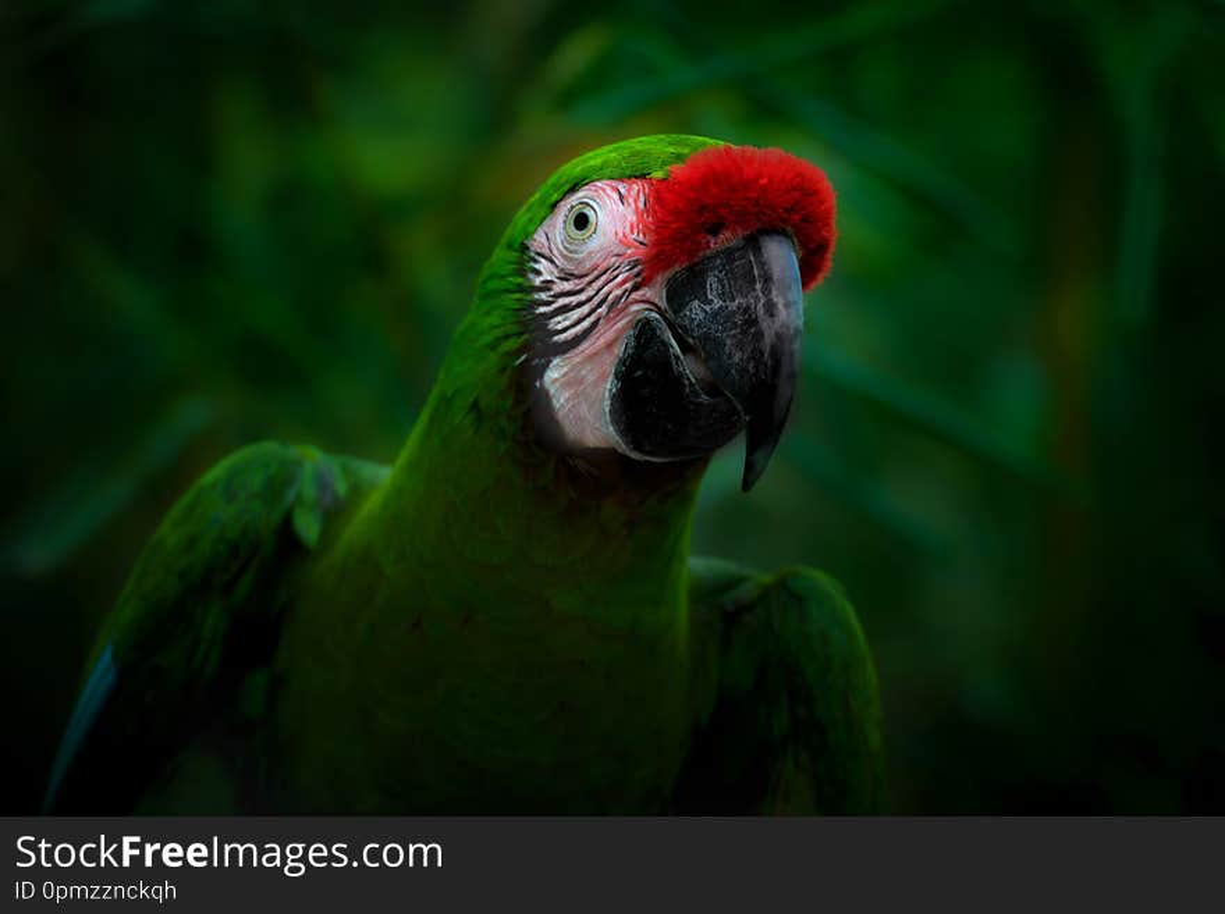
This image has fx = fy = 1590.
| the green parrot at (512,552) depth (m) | 0.357 |
